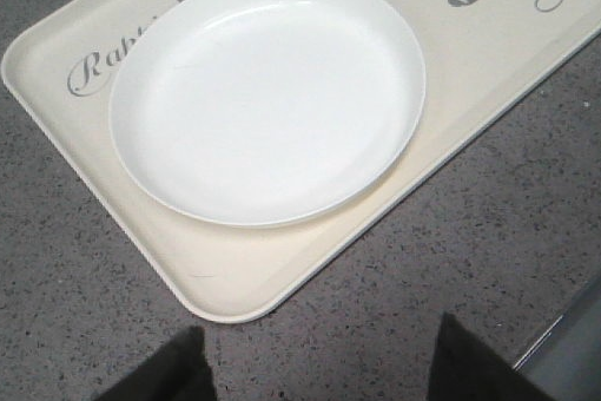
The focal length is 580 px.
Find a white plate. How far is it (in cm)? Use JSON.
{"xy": [268, 99], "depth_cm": 35.0}
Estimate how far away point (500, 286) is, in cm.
28.6
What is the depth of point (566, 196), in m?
0.304
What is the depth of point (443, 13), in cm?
36.9
